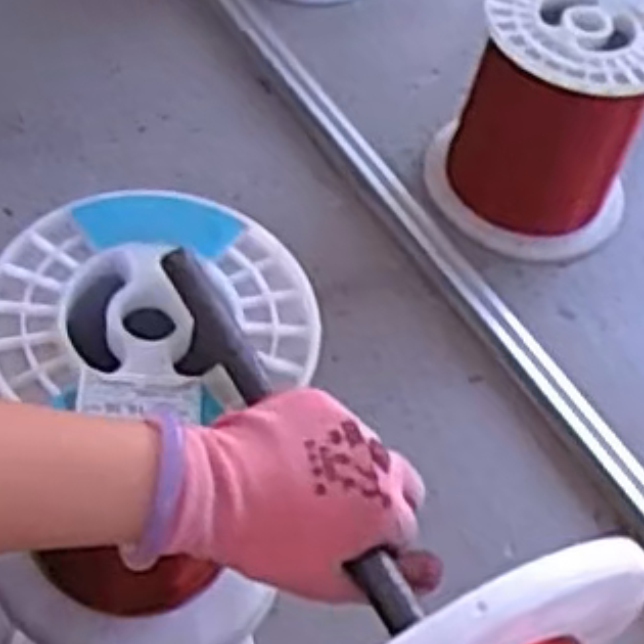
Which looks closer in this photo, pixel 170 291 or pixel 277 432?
pixel 277 432

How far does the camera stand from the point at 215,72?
4.483ft

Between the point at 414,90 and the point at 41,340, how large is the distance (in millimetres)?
911

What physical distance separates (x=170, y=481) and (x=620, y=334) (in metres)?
0.841

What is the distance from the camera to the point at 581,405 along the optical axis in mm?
1177

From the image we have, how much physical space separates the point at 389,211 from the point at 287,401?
0.717 meters

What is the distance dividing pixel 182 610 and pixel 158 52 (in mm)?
798

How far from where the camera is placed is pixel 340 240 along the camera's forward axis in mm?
1238

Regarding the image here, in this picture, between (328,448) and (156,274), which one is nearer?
(328,448)

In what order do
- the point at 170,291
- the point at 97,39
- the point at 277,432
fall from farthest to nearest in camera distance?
the point at 97,39
the point at 170,291
the point at 277,432

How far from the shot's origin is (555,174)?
4.023 feet

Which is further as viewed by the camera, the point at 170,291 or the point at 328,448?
the point at 170,291

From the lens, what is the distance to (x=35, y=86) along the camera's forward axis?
1.314m

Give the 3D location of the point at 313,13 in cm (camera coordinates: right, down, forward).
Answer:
(-0.9, -38.3, 149.1)

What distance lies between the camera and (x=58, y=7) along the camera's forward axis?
1390mm

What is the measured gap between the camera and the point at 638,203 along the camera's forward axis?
1.361 meters

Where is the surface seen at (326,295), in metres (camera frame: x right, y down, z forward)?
(0.003, -0.027, 1.203)

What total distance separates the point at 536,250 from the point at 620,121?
159 millimetres

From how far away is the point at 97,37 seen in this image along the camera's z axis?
4.492 feet

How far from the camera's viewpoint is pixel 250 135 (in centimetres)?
131.6

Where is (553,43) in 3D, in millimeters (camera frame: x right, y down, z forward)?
(213, -258, 1137)

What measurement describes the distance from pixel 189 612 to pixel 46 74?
0.767m

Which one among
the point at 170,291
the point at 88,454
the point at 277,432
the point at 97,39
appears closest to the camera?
the point at 88,454
